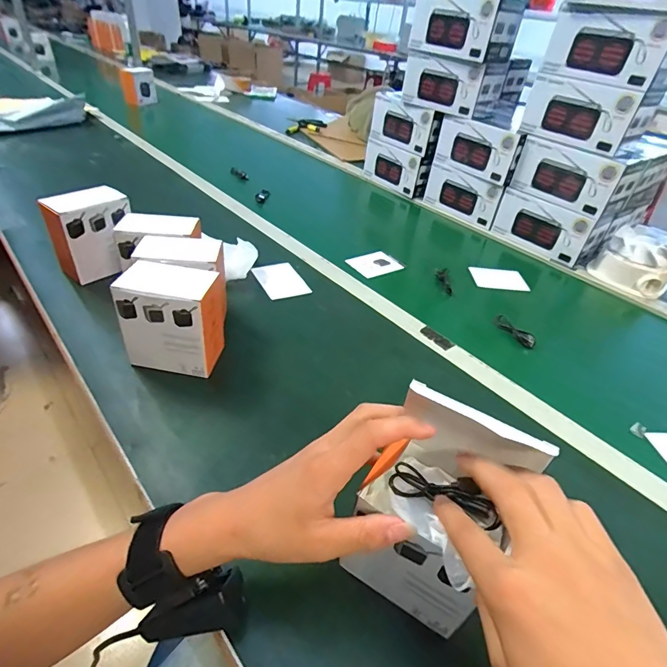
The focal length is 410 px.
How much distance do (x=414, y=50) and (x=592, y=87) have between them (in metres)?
0.36

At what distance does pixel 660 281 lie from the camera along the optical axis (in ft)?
2.40

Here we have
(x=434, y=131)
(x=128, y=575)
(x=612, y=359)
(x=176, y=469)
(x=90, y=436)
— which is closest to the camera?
(x=128, y=575)

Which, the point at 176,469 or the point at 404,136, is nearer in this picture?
the point at 176,469

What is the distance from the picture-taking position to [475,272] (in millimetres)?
760

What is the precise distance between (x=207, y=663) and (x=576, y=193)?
35.15 inches

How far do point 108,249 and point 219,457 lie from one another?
1.190ft

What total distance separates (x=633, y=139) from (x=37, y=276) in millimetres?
1005

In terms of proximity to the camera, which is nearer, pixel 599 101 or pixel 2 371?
pixel 599 101

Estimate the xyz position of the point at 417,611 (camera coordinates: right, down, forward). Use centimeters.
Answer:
(6.3, 20.9, 30.9)

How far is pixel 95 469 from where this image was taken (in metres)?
1.15

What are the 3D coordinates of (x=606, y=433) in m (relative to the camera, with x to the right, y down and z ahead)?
(0.573, 0.210, 0.864)

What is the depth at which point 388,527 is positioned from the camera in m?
0.26

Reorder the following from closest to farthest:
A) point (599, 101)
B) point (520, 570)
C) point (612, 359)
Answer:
1. point (520, 570)
2. point (599, 101)
3. point (612, 359)

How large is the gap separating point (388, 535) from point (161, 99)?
170.1 centimetres

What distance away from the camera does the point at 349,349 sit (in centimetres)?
54.5

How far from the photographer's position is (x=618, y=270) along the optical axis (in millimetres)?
768

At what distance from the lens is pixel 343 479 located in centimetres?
26.3

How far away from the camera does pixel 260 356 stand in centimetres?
51.7

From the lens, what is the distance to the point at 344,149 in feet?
4.33

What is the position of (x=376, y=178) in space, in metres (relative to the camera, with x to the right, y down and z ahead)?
(0.110, -0.401, 1.061)

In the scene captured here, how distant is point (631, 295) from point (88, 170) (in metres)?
1.14

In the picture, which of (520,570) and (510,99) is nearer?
(520,570)
